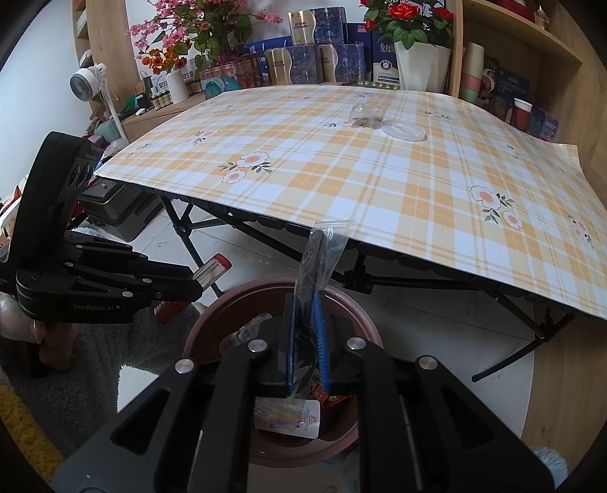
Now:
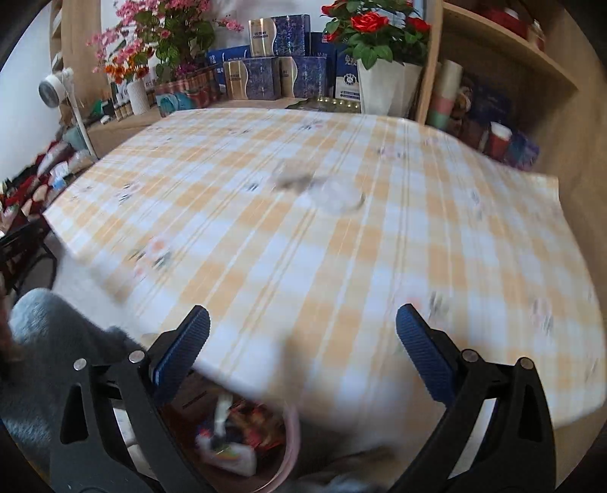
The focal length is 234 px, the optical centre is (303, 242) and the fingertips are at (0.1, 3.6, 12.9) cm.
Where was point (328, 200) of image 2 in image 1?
[400, 132]
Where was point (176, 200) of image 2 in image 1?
[260, 135]
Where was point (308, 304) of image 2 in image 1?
[409, 185]
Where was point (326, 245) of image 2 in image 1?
[408, 155]
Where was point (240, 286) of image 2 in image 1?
[348, 175]
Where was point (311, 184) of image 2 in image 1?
[383, 124]
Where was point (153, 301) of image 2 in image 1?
[257, 190]
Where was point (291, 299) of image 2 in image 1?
[395, 182]
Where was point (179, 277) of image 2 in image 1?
[282, 174]
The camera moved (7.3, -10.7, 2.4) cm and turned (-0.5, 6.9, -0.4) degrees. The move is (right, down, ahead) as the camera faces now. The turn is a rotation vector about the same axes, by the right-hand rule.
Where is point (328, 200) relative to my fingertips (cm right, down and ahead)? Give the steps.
Same point in image 1: (400, 132)
Lens distortion: too large to triangulate
Depth by eye ≈ 28.0 cm
Right of the camera ≈ 3.0 cm
Down from the camera ≈ -5.2 cm
Offset = (right, down, depth) - fingertips = (3.0, -5.2, 28.0) - (0.1, 3.6, 12.9) = (2.9, -8.8, 15.1) cm
Between the fingers? no
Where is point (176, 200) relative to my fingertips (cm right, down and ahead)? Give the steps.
Same point in image 1: (260, 135)
Lens distortion: too large to triangulate
Depth by eye ≈ 28.3 cm
Right of the camera ≈ -17.5 cm
Down from the camera ≈ -5.7 cm
Offset = (right, down, depth) - fingertips = (-17.5, -5.7, 28.3) - (0.1, 3.6, 12.9) = (-17.6, -9.3, 15.4) cm
Between the fingers? no
